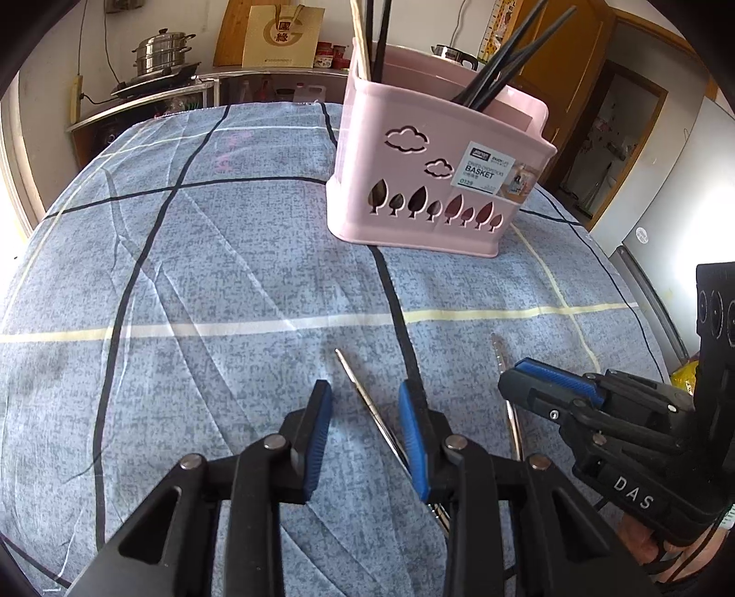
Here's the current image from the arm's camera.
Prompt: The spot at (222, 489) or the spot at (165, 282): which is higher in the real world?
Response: spot at (222, 489)

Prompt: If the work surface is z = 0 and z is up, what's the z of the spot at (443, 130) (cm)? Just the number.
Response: 8.6

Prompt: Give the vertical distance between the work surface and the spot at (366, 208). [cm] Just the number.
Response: 2.2

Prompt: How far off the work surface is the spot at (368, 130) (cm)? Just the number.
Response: 7.6

